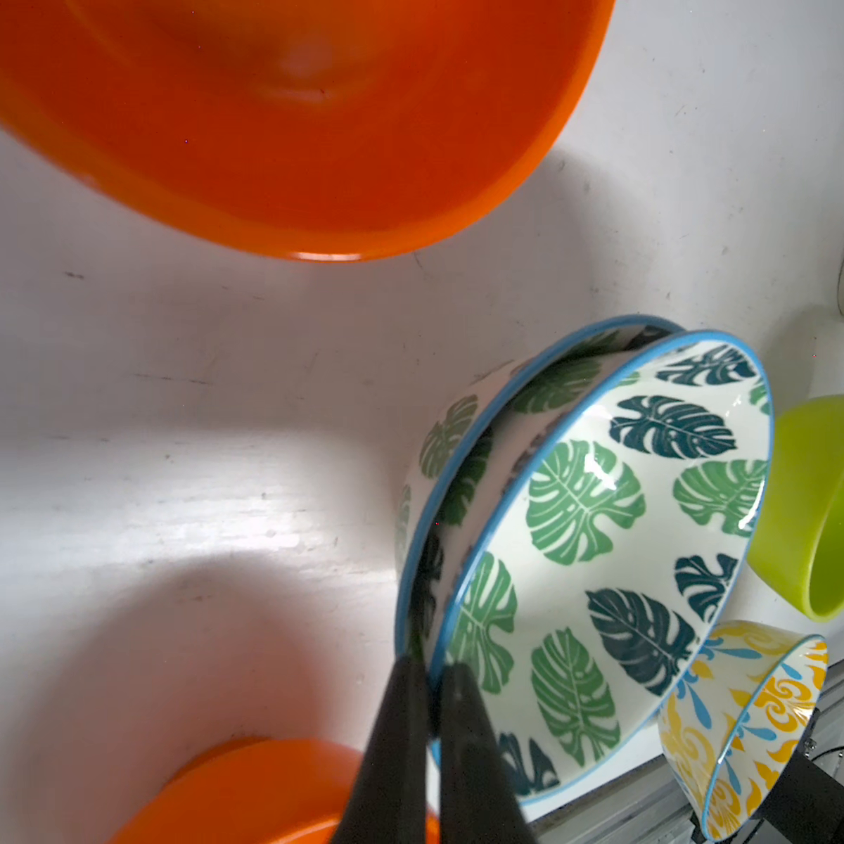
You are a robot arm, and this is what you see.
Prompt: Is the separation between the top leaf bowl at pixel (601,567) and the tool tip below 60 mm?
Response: no

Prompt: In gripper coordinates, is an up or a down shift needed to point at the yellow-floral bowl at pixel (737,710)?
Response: down

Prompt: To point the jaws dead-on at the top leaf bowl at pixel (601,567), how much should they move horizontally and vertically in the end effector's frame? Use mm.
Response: right: 58 mm, down: 34 mm

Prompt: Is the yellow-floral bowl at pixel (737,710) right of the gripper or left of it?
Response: right

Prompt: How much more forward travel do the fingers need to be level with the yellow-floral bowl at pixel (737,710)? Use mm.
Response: about 83 mm

